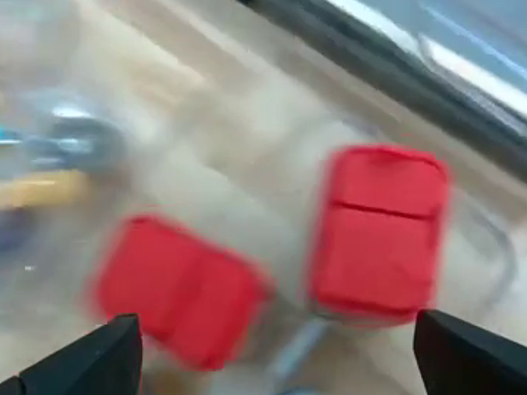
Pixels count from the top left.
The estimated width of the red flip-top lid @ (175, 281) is 4.2 cm.
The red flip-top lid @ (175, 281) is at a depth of 18.3 cm.
